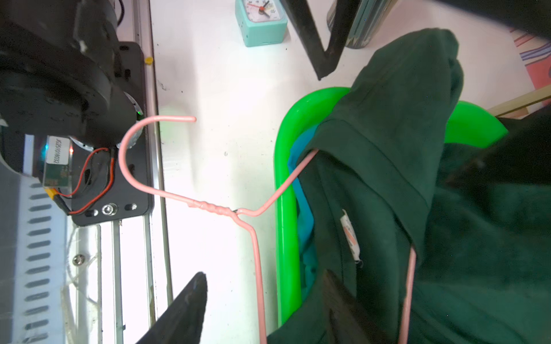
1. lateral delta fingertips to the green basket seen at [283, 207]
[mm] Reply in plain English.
The left/right gap between the gripper fingers and the green basket seen at [283, 207] measures 11 mm to the right.
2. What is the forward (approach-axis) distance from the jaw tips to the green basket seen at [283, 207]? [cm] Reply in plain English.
Projected onto the approach axis, the distance from the fingertips to the green basket seen at [283, 207] comes to 5.3 cm.
